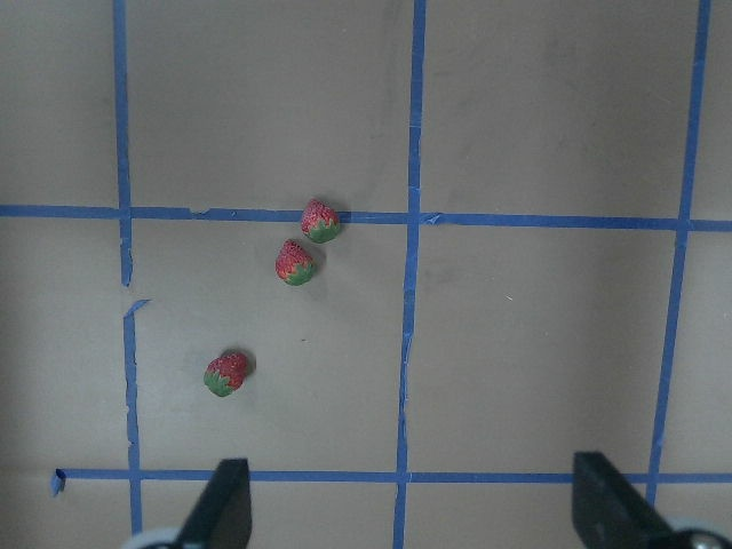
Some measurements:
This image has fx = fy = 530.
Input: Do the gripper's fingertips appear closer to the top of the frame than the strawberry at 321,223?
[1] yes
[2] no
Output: 2
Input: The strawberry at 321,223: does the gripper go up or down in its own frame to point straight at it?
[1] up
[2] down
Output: 1
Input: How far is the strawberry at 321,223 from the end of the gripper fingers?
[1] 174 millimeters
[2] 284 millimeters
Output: 2
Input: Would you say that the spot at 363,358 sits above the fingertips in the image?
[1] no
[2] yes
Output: 2
